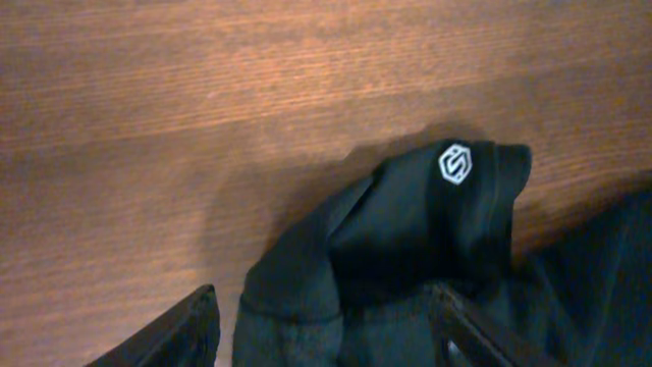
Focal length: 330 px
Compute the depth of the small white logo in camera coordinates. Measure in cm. 16.2
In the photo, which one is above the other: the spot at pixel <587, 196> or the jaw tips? the spot at pixel <587, 196>
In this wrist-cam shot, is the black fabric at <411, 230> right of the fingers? yes
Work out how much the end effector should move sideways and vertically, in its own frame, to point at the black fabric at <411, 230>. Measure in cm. right: 4.3, down: 2.3
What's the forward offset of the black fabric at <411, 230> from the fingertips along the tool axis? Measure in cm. 7.0
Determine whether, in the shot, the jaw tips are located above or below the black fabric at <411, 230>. below
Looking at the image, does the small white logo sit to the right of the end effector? yes
